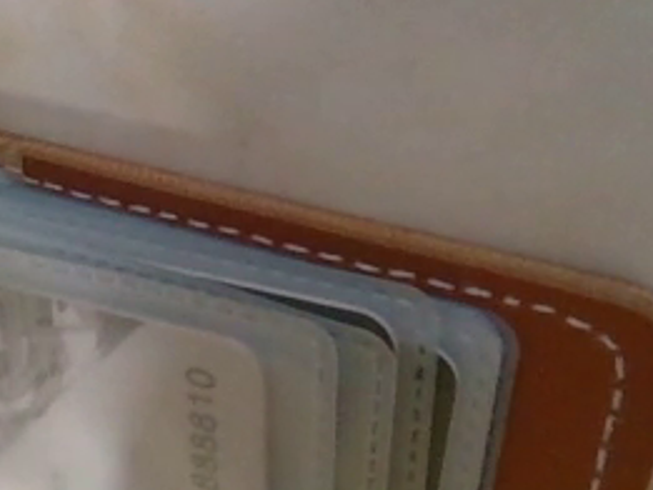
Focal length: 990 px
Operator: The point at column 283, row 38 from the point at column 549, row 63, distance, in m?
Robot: 0.020
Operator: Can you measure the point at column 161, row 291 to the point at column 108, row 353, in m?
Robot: 0.009
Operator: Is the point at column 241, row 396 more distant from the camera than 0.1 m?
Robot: No.
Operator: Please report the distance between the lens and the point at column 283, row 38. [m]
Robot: 0.077
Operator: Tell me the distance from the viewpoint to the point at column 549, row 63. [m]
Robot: 0.071
